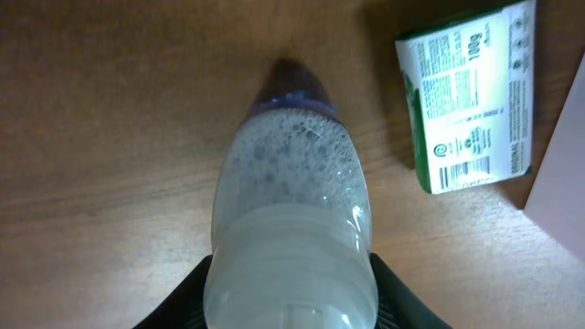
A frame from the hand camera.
**Question:** How far is the green-white packet near (466, 59) laterally from where the fingertips are?
**Answer:** Right 7.9 centimeters

**Question:** What is the projected distance from the fingertips to the green-white packet near (466, 59) along the approach direction?
**Answer:** Around 7.0 centimeters

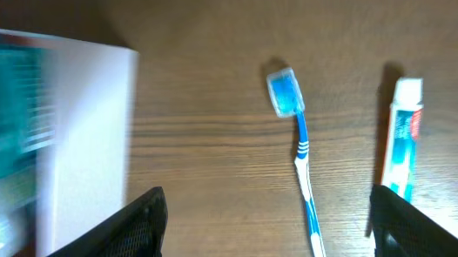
**Question:** How far is the toothbrush near (286, 95) laterally from where the fingertips are?
**Answer:** Right 1.9 centimeters

**Question:** What is the projected distance from the fingertips to the toothbrush near (286, 95) along the approach direction?
**Answer:** Around 13.4 centimeters

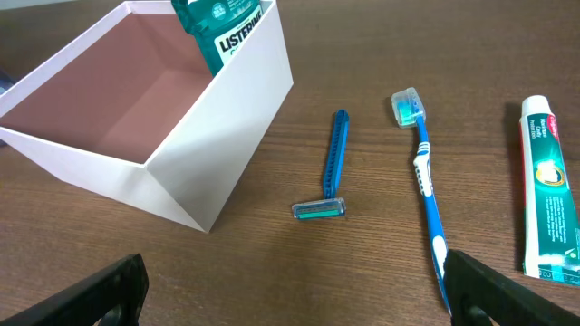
**Question:** How far is the blue razor near (329, 207) laterally from where the fingertips are?
**Answer:** Right 3.0 centimeters

**Question:** What is the projected distance from the fingertips to the toothbrush near (408, 105) along the approach direction?
**Answer:** Around 18.6 centimeters

